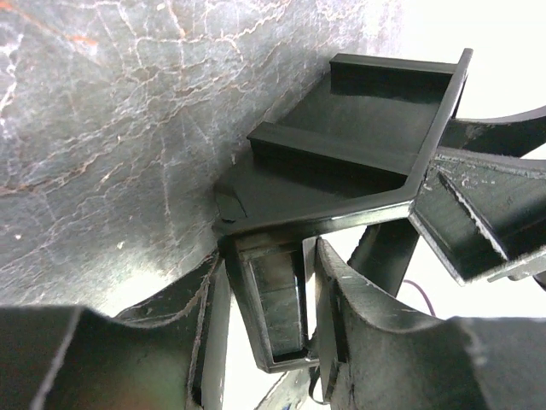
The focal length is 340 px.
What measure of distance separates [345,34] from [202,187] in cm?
15.1

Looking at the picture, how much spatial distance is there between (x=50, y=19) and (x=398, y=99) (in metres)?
0.16

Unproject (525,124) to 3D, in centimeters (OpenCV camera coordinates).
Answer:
(14.7, -4.8, 19.5)

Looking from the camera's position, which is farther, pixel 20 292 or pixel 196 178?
pixel 196 178

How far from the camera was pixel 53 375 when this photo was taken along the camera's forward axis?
1.30 inches

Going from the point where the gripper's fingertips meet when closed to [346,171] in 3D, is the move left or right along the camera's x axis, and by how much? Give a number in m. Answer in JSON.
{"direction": "right", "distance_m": 0.030}

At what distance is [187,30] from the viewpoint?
0.390 ft

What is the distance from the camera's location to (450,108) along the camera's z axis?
0.524 ft

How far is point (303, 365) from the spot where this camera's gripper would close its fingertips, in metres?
0.07

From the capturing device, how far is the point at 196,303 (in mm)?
81

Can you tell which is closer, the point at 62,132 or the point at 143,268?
the point at 62,132

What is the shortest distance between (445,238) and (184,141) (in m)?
0.13

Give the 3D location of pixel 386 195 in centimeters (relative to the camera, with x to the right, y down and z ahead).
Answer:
(3.8, -0.4, 11.8)

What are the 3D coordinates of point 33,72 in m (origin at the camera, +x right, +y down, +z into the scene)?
(-0.063, -0.034, 0.085)

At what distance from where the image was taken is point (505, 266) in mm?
151

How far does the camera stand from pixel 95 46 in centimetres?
9.5

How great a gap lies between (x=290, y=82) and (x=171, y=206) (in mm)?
97

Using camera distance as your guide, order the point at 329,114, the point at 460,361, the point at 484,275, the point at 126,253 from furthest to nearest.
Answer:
the point at 329,114 > the point at 484,275 > the point at 126,253 > the point at 460,361

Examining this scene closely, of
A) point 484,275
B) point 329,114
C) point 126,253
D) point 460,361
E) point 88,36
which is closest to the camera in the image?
point 460,361

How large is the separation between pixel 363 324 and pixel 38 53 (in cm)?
10.1

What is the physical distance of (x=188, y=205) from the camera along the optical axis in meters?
0.15

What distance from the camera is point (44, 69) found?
0.284 feet

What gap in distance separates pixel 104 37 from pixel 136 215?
6.0 centimetres

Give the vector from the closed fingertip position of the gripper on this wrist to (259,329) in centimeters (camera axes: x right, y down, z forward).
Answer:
(-0.6, 3.6, 0.2)

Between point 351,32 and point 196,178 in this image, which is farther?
point 351,32

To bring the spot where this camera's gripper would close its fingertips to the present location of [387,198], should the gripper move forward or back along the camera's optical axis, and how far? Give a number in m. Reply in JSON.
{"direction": "back", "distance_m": 0.032}

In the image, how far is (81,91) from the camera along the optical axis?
0.314 feet
